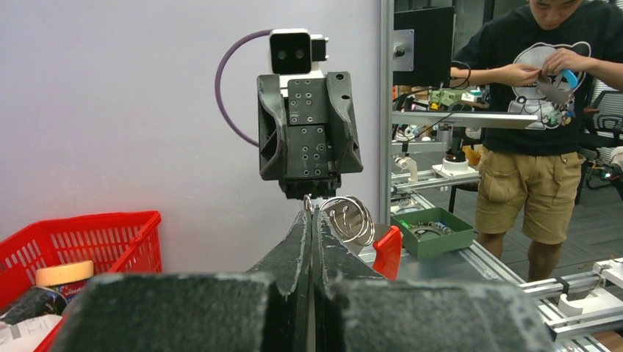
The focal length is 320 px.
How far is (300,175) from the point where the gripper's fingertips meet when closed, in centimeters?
13.7

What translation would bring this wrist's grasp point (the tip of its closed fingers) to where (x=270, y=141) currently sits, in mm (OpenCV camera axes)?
(-37, -49, 122)

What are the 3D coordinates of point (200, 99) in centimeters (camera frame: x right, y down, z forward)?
(-27.6, -18.5, 75.4)

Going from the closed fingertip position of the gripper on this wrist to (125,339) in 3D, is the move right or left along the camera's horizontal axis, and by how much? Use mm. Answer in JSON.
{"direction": "left", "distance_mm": 16}

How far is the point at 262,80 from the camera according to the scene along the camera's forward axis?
29.3 cm

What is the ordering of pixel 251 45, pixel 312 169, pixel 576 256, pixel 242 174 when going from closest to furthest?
1. pixel 312 169
2. pixel 251 45
3. pixel 242 174
4. pixel 576 256

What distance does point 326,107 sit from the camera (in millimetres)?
303

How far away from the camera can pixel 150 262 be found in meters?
0.756

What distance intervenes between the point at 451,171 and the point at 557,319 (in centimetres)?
83.2

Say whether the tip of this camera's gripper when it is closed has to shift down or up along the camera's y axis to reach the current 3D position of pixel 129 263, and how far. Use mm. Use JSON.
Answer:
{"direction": "down", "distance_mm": 161}

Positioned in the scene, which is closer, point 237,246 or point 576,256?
point 237,246

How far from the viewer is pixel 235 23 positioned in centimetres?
71.3

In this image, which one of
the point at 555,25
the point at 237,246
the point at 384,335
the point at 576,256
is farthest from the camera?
the point at 576,256

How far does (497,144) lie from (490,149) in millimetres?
46

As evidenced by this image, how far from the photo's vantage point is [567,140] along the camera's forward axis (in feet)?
3.814

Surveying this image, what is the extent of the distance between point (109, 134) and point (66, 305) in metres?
0.389

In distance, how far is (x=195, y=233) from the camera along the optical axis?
859 mm

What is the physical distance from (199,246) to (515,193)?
124.8 cm

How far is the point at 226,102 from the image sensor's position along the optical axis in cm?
76.8

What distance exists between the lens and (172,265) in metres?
0.874

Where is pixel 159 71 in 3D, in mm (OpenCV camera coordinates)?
(-357, -241, 718)

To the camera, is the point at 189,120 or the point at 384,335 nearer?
the point at 384,335

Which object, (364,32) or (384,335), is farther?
(364,32)

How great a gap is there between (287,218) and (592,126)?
389.4 cm

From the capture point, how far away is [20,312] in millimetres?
605

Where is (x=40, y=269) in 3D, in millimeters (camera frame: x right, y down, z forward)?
(-641, 216, 730)

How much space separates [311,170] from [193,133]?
584 mm
